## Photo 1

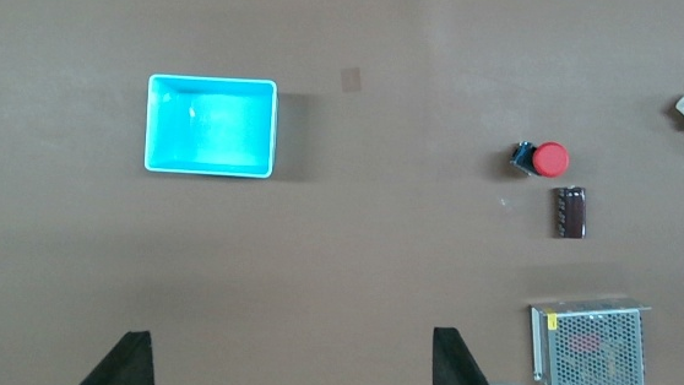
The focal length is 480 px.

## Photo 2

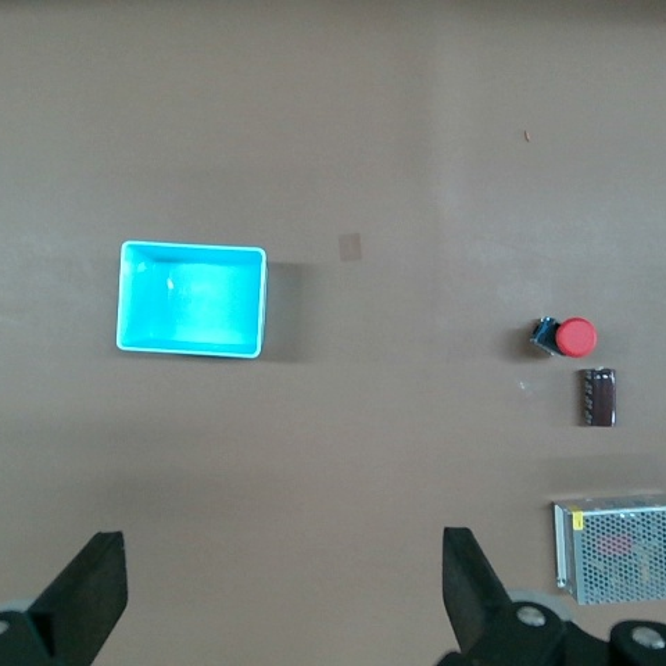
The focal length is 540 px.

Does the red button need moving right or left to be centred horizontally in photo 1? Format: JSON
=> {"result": "left"}
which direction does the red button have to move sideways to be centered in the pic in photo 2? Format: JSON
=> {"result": "left"}
